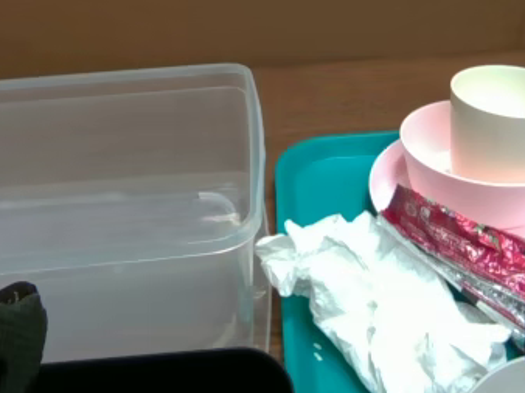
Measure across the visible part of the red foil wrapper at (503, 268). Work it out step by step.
True size: about 4.1 cm
Edge pixels: (487, 304), (518, 237)
Size in pixels = sqrt((518 - 487)^2 + (304 - 237)^2) = 74 px
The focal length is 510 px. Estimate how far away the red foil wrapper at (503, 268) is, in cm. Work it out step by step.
Depth = focal length * true size / size in pixels = 510 * 4.1 / 74 = 28.3 cm
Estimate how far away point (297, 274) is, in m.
0.27
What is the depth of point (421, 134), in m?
0.39
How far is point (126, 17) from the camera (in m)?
0.59
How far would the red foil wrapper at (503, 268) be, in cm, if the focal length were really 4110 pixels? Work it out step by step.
Depth = focal length * true size / size in pixels = 4110 * 4.1 / 74 = 227.7 cm
